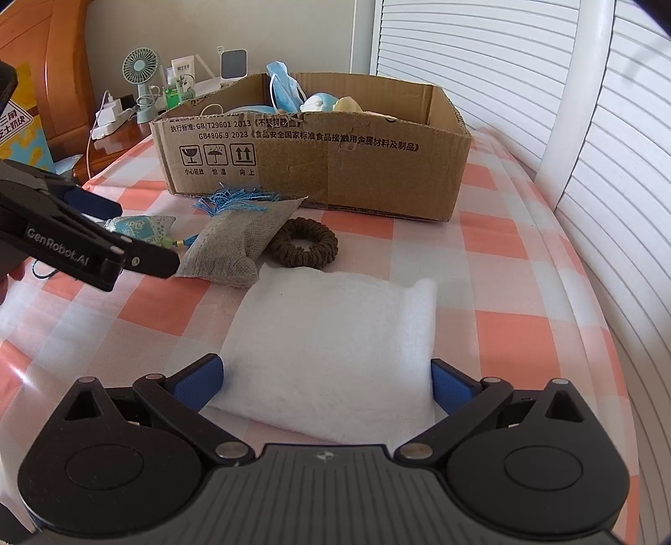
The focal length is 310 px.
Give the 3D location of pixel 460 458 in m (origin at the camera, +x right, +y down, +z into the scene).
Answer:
(0.029, 0.037, 0.056)

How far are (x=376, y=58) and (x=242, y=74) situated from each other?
17.11 inches

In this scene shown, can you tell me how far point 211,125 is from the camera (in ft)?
0.650

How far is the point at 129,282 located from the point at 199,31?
89.0cm

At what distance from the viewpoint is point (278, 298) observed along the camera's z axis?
17.2cm

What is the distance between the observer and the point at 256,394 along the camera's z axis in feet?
0.441

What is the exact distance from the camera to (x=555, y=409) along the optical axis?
7.6 cm

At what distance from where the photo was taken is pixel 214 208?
0.241m

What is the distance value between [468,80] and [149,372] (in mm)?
625

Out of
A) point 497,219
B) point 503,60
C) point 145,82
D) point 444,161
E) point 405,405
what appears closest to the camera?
point 405,405

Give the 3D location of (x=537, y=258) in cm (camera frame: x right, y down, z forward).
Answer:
(16.7, -2.2, 20.8)

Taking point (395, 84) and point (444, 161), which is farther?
point (395, 84)

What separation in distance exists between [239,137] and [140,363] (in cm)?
16.6

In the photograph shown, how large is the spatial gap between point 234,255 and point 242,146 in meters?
0.094

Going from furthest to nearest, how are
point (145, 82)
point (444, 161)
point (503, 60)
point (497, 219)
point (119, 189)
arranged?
point (145, 82)
point (503, 60)
point (119, 189)
point (497, 219)
point (444, 161)

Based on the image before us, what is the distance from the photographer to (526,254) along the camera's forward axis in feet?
0.691

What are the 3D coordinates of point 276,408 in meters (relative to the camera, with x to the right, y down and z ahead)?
(-0.023, 0.054, 0.130)

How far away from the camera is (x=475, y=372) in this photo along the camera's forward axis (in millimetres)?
146

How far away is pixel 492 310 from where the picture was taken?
174 mm

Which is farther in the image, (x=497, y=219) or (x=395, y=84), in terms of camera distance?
(x=395, y=84)

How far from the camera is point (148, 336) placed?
6.27 inches

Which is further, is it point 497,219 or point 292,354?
point 497,219

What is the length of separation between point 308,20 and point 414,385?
3.301 ft
